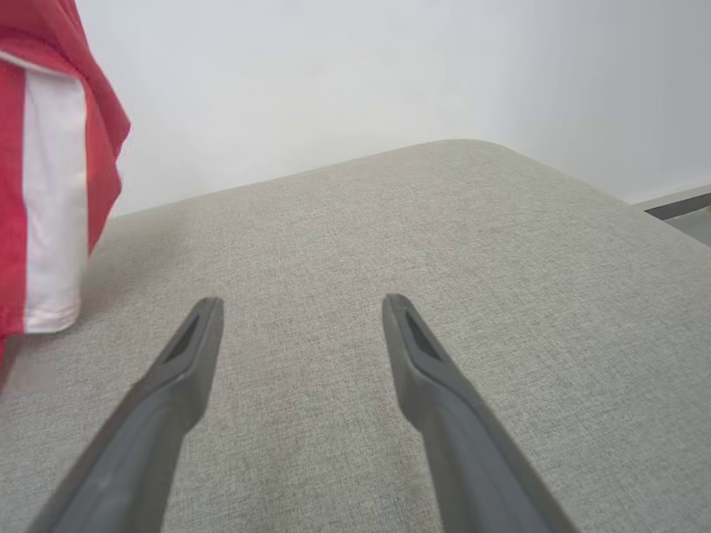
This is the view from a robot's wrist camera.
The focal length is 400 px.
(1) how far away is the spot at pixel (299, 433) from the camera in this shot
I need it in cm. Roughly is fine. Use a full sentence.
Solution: Measured from the camera, the spot at pixel (299, 433) is 18 centimetres away.
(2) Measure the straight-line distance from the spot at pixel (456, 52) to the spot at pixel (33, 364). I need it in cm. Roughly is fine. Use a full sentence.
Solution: The vector from the spot at pixel (456, 52) to the spot at pixel (33, 364) has a length of 63 centimetres.
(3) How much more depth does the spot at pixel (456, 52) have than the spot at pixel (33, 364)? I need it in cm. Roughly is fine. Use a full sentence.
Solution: Along the optical axis, the spot at pixel (456, 52) is offset behind the spot at pixel (33, 364) by 39 centimetres.
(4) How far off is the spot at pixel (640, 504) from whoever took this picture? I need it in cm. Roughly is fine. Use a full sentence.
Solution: Looking through the camera, the spot at pixel (640, 504) is about 15 centimetres away.
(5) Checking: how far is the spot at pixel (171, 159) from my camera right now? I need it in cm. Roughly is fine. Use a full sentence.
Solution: Relative to the camera, the spot at pixel (171, 159) sits at a depth of 57 centimetres.
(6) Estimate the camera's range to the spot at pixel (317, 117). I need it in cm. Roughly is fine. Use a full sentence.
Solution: The distance between the lens and the spot at pixel (317, 117) is 60 centimetres.
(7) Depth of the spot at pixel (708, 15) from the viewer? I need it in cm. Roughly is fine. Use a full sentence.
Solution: Seen from the camera, the spot at pixel (708, 15) lies at a depth of 68 centimetres.
